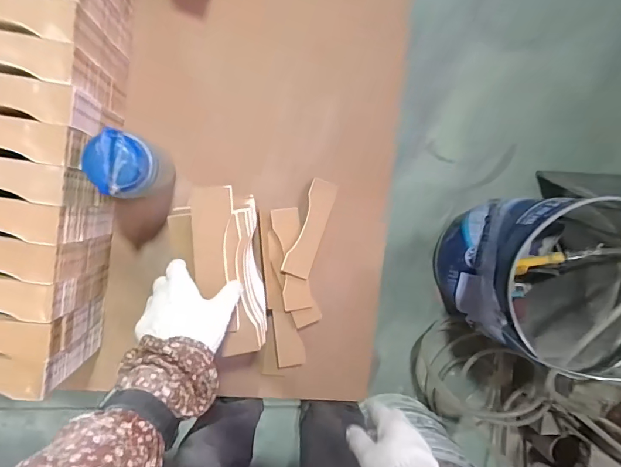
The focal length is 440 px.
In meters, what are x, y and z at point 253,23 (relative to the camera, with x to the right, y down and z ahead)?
(-0.102, -0.379, 0.786)

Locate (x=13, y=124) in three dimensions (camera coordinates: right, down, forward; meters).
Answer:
(-0.377, -0.139, 0.553)

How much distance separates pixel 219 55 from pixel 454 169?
0.588 m

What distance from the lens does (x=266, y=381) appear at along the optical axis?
862 mm

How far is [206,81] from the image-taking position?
795 mm

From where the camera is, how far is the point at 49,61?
55.0 centimetres

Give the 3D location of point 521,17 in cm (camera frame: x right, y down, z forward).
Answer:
(48.3, -49.2, 99.5)

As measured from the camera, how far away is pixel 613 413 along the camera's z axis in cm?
77.9

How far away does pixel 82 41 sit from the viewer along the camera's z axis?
577 millimetres

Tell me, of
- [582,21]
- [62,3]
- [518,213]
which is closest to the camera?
[62,3]

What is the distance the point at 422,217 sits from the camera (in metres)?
1.039

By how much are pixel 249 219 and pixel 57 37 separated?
1.079 ft

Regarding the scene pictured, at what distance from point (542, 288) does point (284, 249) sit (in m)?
0.622

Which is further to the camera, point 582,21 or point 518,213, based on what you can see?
point 582,21

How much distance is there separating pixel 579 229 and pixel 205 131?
72.8cm

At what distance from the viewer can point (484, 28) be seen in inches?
38.91

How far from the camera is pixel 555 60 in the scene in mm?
1039

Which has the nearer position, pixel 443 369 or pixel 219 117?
pixel 219 117

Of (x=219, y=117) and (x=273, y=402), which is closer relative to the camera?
(x=219, y=117)

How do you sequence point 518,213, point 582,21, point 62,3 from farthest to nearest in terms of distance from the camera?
point 582,21
point 518,213
point 62,3

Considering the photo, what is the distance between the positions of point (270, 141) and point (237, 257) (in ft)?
0.994

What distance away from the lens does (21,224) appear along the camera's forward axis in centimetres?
55.9

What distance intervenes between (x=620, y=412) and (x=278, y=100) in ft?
2.706
